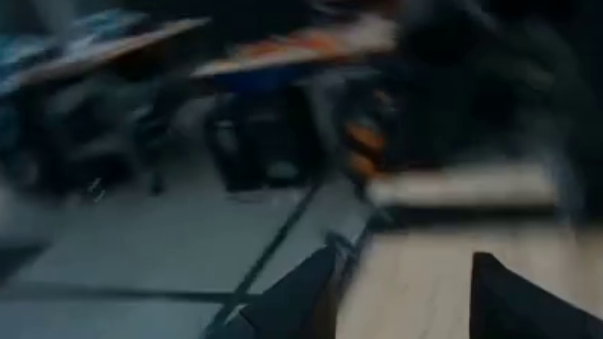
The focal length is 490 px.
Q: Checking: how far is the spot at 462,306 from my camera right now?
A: 61.2 cm.
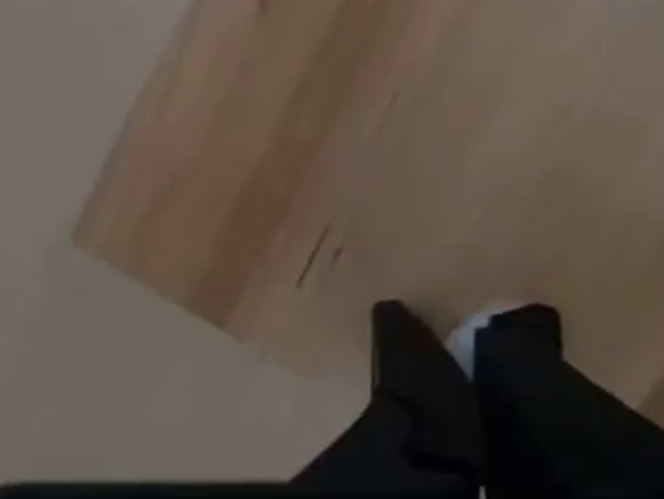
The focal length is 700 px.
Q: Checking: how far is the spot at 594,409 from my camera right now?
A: 6.9 cm.
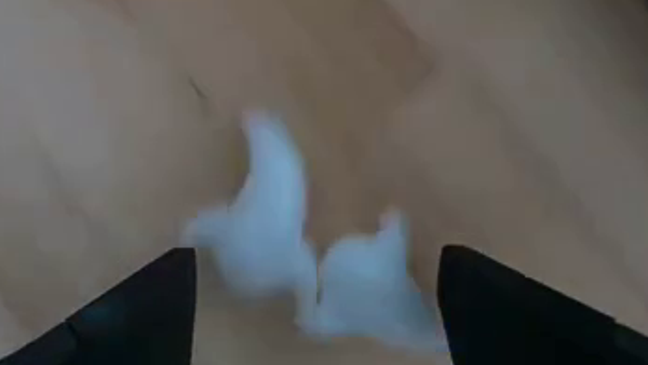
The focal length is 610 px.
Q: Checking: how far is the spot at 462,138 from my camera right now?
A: 12.1 cm.
